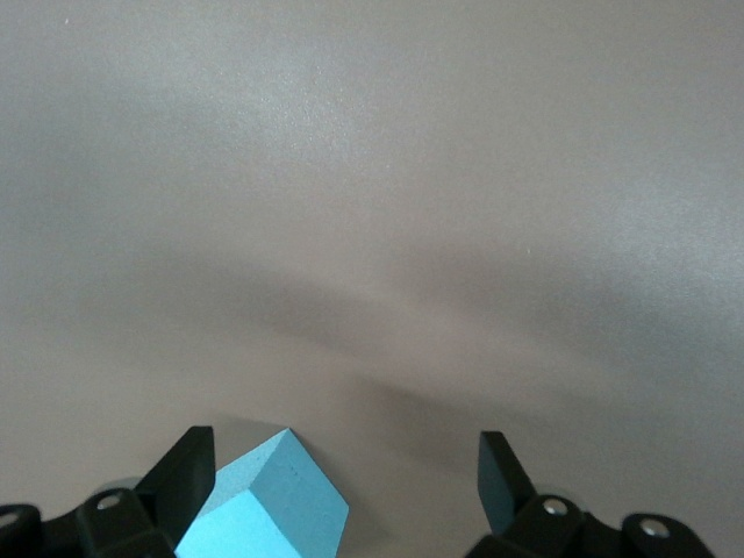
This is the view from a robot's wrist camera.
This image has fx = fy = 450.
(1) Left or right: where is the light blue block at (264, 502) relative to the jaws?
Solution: Left.
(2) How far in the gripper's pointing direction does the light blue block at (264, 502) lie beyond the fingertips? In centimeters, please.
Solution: Roughly 4.1cm.
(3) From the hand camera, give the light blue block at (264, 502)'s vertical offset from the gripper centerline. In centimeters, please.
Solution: 4.4cm down.
